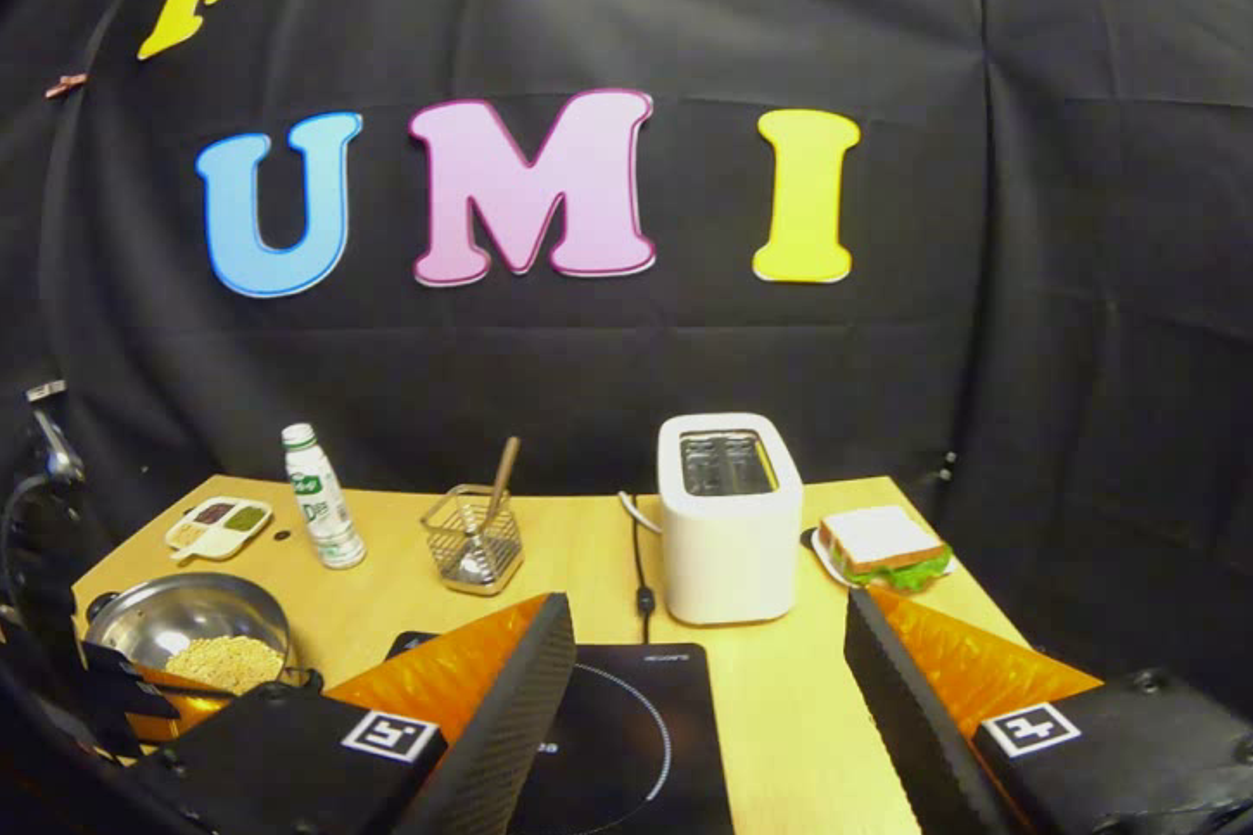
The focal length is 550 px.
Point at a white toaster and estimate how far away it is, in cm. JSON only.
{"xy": [731, 490], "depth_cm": 48.7}
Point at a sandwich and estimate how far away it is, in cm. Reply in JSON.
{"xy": [885, 550], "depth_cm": 52.4}
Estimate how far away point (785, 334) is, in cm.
98.8
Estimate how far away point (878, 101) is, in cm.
93.1
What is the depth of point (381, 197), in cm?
75.4
